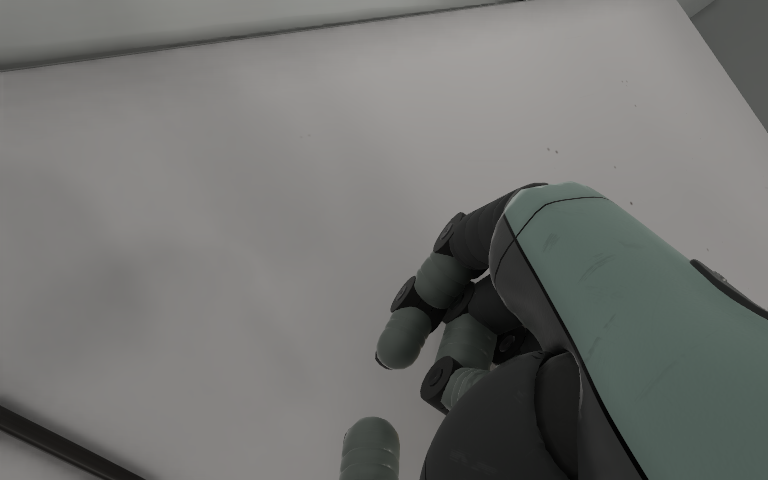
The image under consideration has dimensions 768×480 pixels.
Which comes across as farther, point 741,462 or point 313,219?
point 313,219

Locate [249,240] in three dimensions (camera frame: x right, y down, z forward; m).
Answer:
(-0.064, 0.000, 0.281)

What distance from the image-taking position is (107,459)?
8.08 inches

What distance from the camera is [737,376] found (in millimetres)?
73

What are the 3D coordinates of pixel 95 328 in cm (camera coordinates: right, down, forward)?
(-11.1, 3.4, 22.5)

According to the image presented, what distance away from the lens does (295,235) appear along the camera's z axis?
29.7 centimetres

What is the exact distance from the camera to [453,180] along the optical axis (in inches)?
15.34

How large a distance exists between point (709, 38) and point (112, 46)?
165.9 centimetres

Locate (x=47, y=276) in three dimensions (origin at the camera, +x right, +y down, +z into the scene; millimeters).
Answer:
(-128, 14, 223)

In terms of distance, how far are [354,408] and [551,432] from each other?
19.4 centimetres

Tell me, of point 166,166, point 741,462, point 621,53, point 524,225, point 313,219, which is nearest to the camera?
point 741,462

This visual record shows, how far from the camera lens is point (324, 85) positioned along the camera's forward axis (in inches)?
14.01

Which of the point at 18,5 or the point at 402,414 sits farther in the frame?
the point at 402,414

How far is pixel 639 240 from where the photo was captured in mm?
109

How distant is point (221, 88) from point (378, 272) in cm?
12.8

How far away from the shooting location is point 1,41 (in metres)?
0.243

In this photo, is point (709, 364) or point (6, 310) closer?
point (709, 364)

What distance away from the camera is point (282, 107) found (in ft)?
1.078

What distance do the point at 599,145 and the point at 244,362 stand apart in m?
0.403

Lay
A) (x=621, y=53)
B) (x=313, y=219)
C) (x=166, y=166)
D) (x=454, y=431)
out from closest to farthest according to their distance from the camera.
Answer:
1. (x=454, y=431)
2. (x=166, y=166)
3. (x=313, y=219)
4. (x=621, y=53)

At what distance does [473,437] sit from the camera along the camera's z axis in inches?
3.91

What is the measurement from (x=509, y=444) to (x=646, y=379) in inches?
1.01

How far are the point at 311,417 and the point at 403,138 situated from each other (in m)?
0.191
